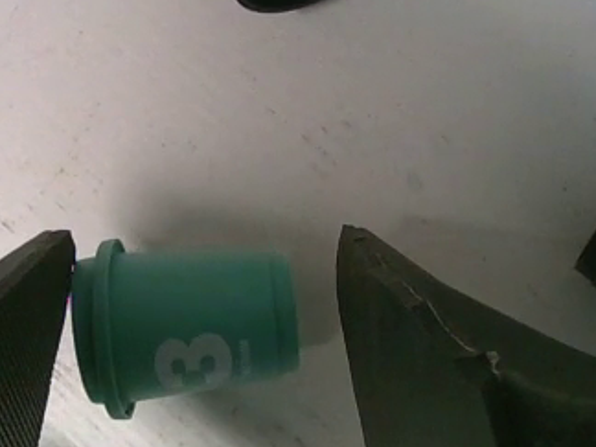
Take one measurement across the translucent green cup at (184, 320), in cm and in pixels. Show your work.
True size: about 4.4 cm
Endpoints: (74, 335), (294, 307)
Size in pixels = sqrt((294 - 74)^2 + (335 - 307)^2) = 222 px
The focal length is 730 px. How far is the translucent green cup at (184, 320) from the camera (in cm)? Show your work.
Distance from the camera = focal length * true size / size in pixels = 730 * 4.4 / 222 = 14.5 cm
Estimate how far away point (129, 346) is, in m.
0.140
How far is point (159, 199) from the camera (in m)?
0.171
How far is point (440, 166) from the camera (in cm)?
15.7
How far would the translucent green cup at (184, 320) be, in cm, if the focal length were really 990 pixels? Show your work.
Distance from the camera = focal length * true size / size in pixels = 990 * 4.4 / 222 = 19.6 cm
